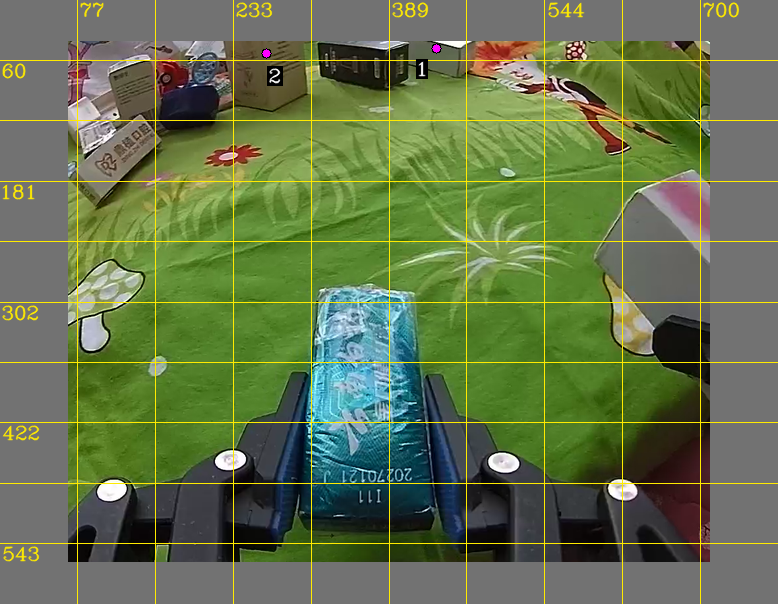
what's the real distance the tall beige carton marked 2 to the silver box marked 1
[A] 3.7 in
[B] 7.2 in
[B] 7.2 in

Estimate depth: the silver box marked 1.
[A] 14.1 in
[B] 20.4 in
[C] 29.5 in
[A] 14.1 in

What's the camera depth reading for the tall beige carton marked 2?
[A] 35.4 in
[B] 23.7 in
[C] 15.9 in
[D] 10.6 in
[D] 10.6 in

